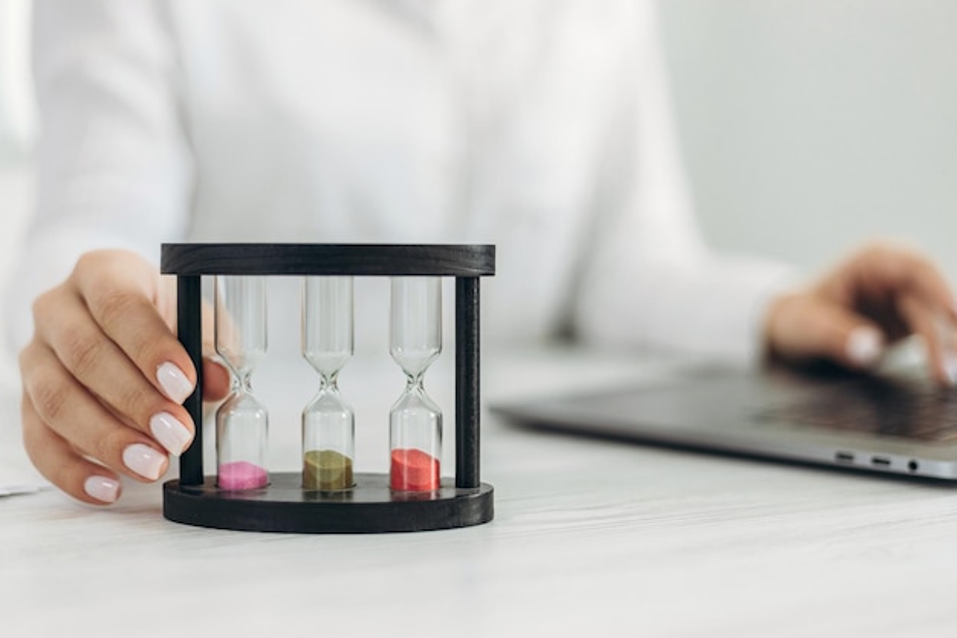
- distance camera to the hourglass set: 64.8 cm
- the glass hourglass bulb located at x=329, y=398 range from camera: 64.9 cm
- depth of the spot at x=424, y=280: 63.9 cm
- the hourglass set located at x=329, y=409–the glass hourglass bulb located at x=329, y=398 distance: 0.4 cm
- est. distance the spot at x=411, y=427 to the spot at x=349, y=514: 4.0 cm
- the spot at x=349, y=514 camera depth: 63.4 cm
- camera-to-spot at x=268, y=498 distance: 64.4 cm
